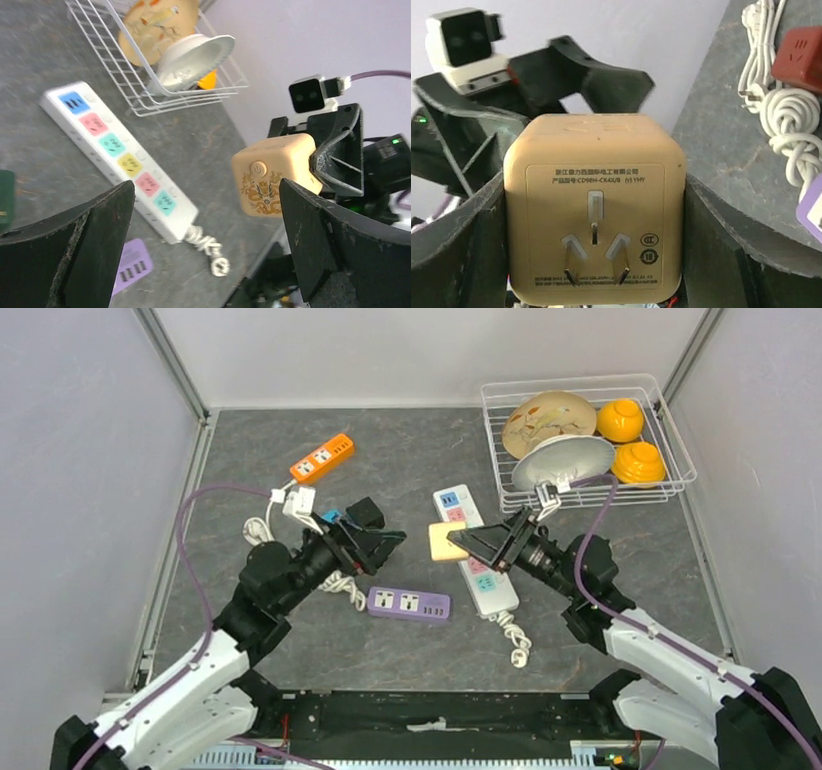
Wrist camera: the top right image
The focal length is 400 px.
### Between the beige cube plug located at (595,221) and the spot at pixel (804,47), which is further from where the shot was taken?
the spot at pixel (804,47)

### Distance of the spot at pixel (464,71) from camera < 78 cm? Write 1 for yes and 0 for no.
1

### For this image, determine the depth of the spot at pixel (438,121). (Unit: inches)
about 10.6 in

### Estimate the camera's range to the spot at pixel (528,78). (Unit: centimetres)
about 31.9 cm

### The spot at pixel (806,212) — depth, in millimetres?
about 350 mm

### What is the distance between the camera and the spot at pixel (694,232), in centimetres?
about 11.1 cm

